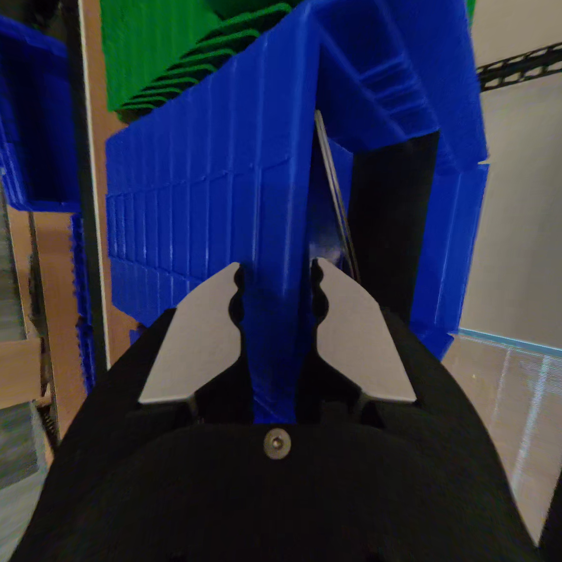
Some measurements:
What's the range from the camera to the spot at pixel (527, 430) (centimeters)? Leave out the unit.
53.0
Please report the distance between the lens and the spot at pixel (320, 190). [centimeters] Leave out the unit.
19.4
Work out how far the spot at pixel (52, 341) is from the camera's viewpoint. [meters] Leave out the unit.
0.677
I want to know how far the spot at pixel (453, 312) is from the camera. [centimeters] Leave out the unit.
31.2
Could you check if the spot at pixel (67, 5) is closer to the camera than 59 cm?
yes
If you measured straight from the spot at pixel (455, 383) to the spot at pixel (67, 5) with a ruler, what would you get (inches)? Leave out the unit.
20.6
